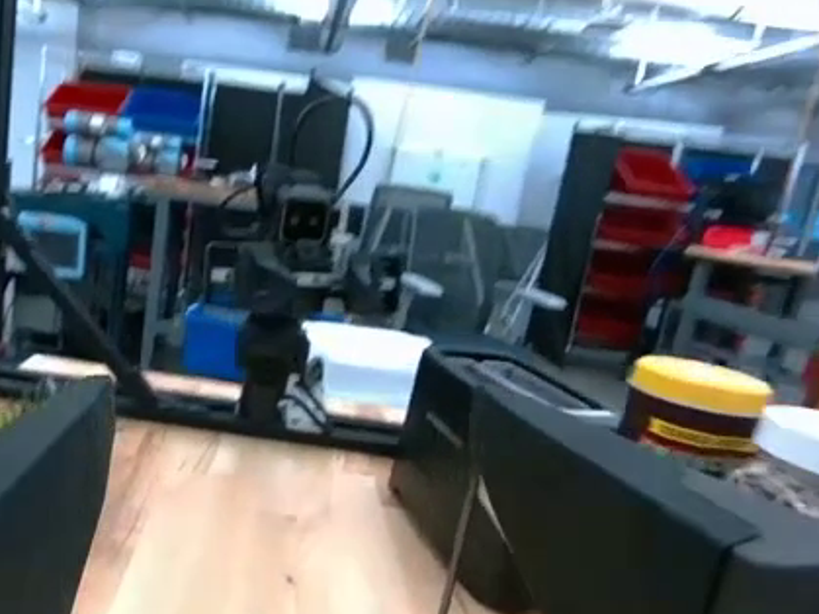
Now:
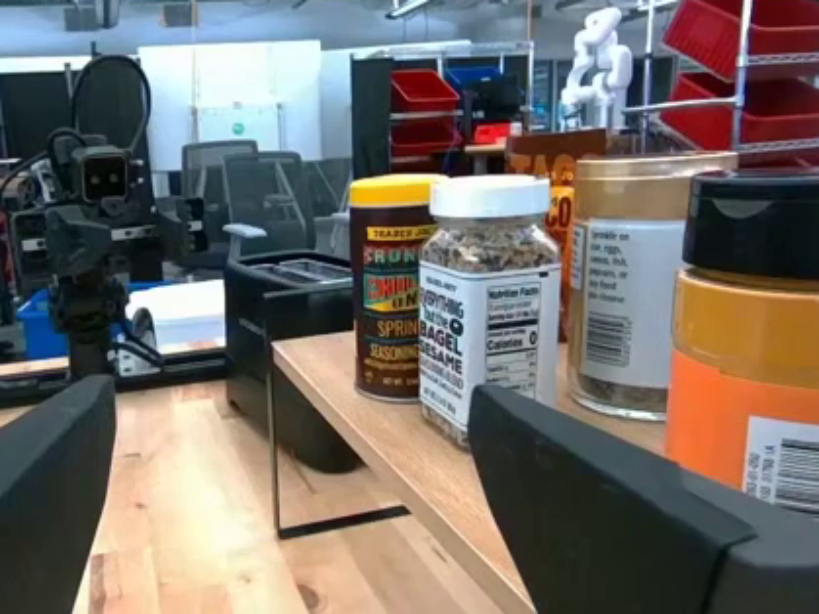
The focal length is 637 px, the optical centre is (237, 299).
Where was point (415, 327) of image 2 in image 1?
hidden
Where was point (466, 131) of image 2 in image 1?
[694, 229]
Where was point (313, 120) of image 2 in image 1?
[516, 182]
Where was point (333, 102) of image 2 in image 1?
[542, 168]
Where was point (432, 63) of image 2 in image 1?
[669, 149]
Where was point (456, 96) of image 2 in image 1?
[690, 189]
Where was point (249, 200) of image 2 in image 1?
[430, 253]
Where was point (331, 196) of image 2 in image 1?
[513, 264]
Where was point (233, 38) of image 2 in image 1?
[451, 84]
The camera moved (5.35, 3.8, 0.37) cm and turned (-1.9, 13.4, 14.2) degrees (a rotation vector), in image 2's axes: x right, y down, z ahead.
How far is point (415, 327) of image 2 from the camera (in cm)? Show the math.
Same point in image 1: hidden, so can't triangulate
Depth by eye ~ 30.0 cm
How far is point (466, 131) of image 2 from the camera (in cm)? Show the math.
Same point in image 1: (694, 229)
Lens distortion: small
With the camera's turn undone = (694, 229) rotated by (1.9, -13.4, -14.2) degrees = (472, 137)
Parallax in x = 472 - 466 = 6 px, too small to triangulate
Depth by eye ~ 464.8 cm
